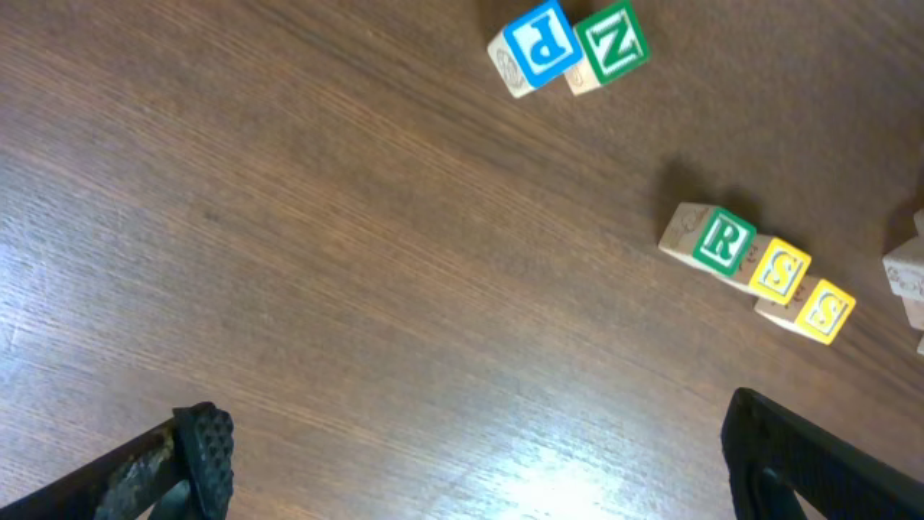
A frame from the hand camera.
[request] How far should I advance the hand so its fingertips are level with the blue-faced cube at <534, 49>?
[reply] About 16.3 centimetres.
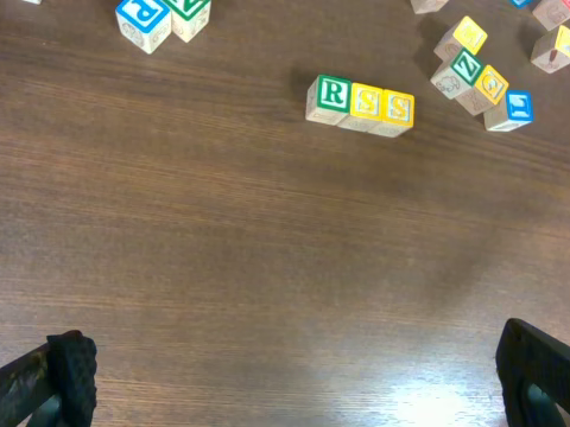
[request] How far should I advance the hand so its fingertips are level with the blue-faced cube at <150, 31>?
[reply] About 25.4 centimetres.
